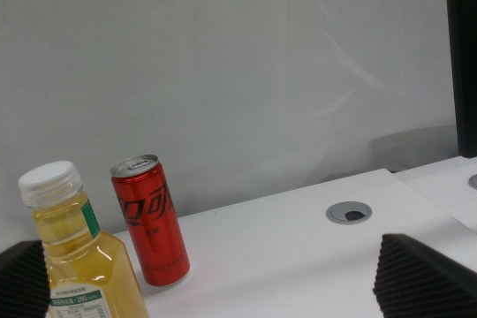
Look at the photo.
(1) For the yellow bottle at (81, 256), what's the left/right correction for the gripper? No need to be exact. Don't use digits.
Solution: Nine centimetres to the left.
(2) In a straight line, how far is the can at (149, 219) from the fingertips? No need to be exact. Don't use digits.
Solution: Thirty-two centimetres.
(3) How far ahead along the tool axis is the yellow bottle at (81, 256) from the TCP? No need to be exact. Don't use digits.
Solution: Fourteen centimetres.
